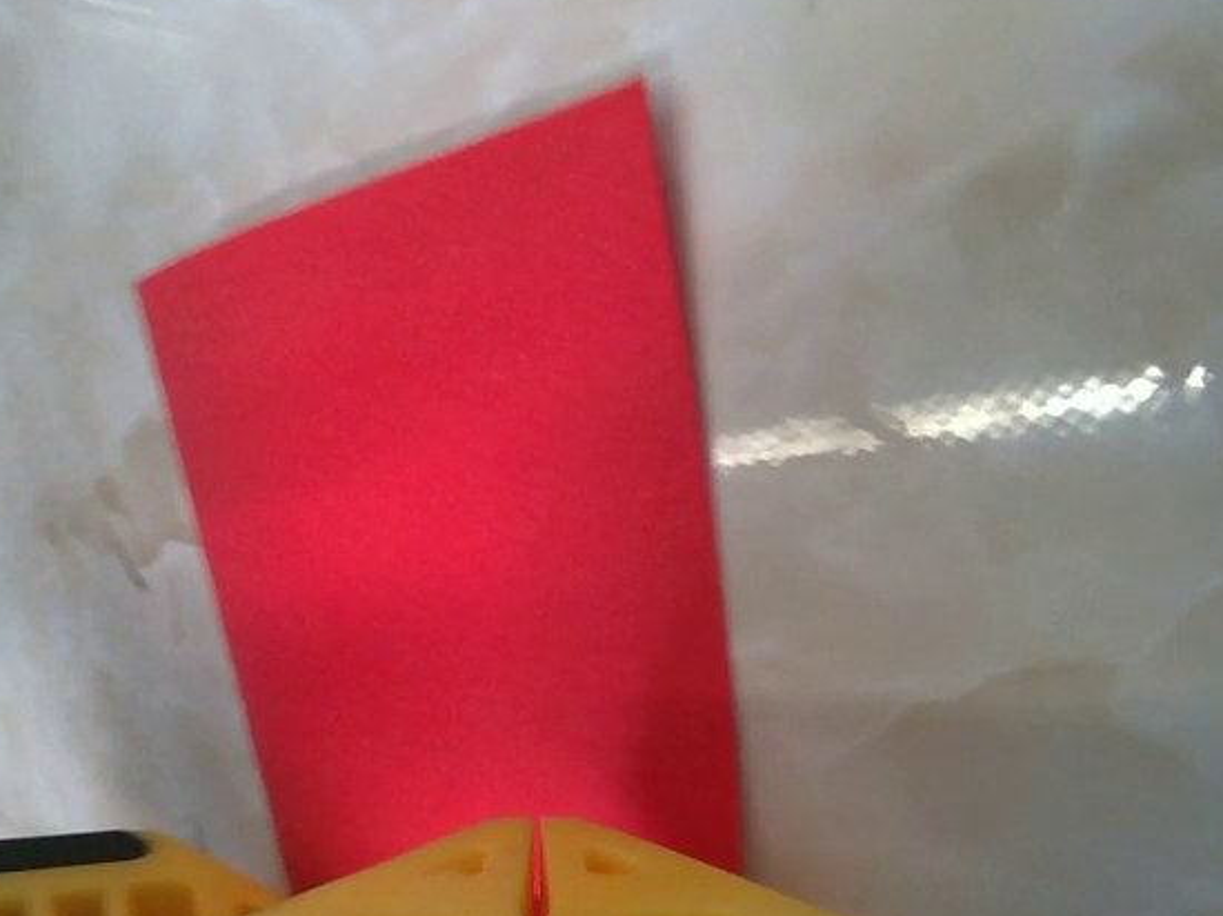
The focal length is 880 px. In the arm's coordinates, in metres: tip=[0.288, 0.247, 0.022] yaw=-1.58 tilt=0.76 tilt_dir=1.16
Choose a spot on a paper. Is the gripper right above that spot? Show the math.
Paper: at (468, 563)
Spot straight below the gripper: (610, 813)
Error right in the image ≈ -0.021 m
Error up in the image ≈ 0.027 m
Image right, in the arm's axes = (cos(yaw), sin(yaw)) = (cos(-1.58), sin(-1.58)) = (-0.009, -1.000)
Image up, in the arm's axes = (-sin(yaw), cos(yaw)) = (1.000, -0.009)
Move = error right × image right + error up × image up = -0.021 × (-0.009, -1.000) + 0.027 × (1.000, -0.009) = (0.027, 0.021) m
New position = tip + move = (0.288, 0.247) + (0.027, 0.021) = (0.315, 0.268) m
Distance to move = √(0.027² + 0.021²) = 0.034 m
Lined up (within 0.02 m)? 0.034 ≥ 0.02, so no
